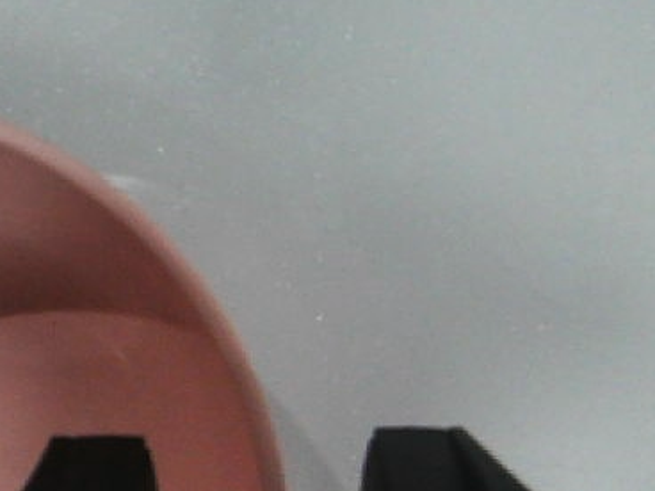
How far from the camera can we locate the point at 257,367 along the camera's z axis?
0.182m

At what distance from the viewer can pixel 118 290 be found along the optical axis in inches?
6.57

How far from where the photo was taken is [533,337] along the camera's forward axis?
0.595 ft

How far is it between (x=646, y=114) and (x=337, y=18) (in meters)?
0.064

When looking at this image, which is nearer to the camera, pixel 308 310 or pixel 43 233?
pixel 43 233

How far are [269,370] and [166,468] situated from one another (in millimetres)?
31

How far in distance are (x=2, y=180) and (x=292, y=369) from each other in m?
0.070

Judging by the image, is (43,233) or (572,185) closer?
(43,233)

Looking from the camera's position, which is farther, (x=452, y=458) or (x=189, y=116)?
(x=189, y=116)

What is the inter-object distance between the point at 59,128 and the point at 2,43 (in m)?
0.022

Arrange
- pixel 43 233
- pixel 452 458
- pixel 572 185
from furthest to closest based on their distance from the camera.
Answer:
pixel 572 185
pixel 43 233
pixel 452 458

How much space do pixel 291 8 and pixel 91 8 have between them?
0.141 feet

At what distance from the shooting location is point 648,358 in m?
0.181

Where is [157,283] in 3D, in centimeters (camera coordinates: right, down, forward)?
(-3.3, 0.7, 16.6)

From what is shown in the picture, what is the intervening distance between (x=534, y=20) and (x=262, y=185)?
0.209 ft

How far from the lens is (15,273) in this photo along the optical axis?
0.537 ft

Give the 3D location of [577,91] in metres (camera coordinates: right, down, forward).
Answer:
(0.049, -0.031, 0.183)

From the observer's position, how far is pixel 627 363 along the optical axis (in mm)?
181

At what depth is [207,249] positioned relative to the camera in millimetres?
183

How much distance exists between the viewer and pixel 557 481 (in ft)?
0.593

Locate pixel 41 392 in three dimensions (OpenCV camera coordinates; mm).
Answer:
(-57, 29, 169)

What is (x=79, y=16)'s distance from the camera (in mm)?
185

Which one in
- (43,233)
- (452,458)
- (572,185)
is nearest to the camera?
(452,458)
